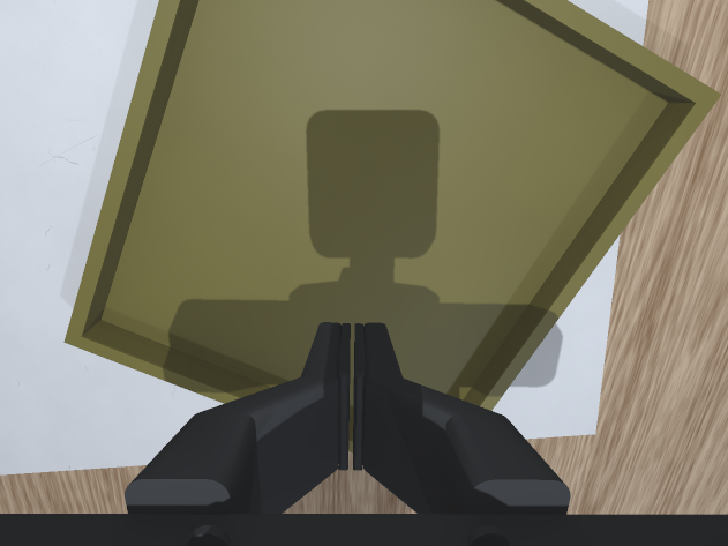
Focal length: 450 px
Operator: The tray at pixel <370, 184> or the surface at <327, 495>, which one's closer? Return JSON.
Robot: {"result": "tray at pixel <370, 184>"}
Operator: Between the surface at <407, 20> and the surface at <384, 208>, which is nearer the lens? Return JSON.
Robot: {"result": "surface at <407, 20>"}
Operator: Which object has the greater depth, the surface at <54, 275> or the surface at <105, 85>? Return JSON.
Robot: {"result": "surface at <54, 275>"}
Operator: is the camera less than 52 cm away from the surface at <629, 505>
Return JSON.
Robot: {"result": true}
Operator: What distance is the surface at <485, 374> from the camera at, in centimeters? Return JSON.
Robot: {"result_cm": 27.3}
Operator: Using depth, how far is the surface at <407, 20> from the tray at pixel <370, 184>, in centimeters? Return JSON.
Robot: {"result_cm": 7.7}
